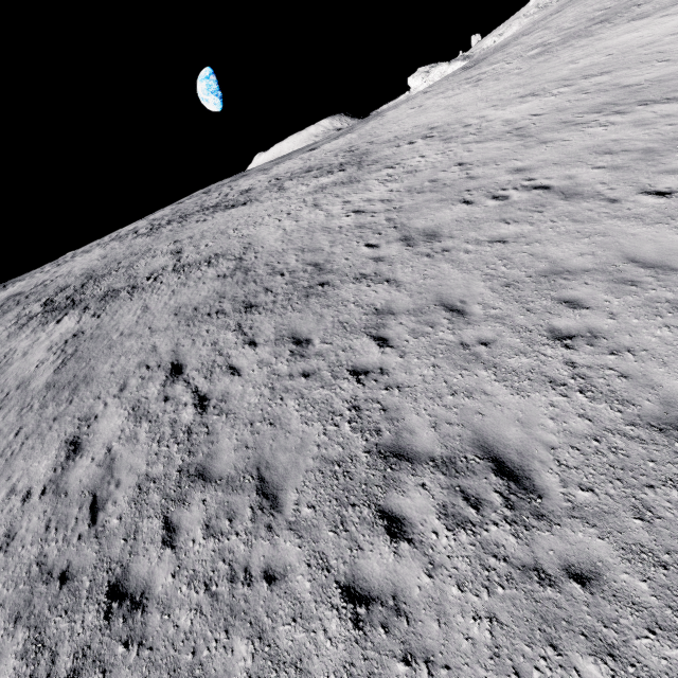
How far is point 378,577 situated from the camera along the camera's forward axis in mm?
4734

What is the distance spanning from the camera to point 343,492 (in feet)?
19.1

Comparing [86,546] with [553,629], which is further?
[86,546]

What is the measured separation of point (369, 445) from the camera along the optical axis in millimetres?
6324

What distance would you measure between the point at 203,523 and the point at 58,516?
3.82 m

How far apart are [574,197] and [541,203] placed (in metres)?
0.83

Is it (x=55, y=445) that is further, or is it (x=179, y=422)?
(x=55, y=445)

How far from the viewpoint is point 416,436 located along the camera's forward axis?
20.1ft

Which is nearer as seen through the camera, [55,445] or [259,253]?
[55,445]

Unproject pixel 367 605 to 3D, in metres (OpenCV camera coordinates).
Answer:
(0.38, 3.57, 4.54)

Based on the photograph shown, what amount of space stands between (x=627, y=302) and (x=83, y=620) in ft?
37.2

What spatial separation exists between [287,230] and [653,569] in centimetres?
1662

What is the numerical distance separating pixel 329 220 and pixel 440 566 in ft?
46.6

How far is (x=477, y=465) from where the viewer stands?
5441 millimetres

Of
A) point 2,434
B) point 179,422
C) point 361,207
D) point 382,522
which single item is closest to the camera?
point 382,522

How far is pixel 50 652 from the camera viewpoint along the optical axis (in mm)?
5277

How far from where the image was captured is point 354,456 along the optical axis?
20.5ft

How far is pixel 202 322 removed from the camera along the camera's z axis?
12.3 meters

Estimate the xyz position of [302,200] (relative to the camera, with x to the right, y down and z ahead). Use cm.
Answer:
(-220, -832, 2041)

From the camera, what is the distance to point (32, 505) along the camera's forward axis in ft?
25.6

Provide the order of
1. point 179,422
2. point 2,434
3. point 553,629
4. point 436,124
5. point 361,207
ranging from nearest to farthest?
point 553,629 → point 179,422 → point 2,434 → point 361,207 → point 436,124

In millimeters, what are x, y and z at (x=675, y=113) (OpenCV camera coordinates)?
(11015, -7372, 11102)

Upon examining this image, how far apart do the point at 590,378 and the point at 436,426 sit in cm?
277
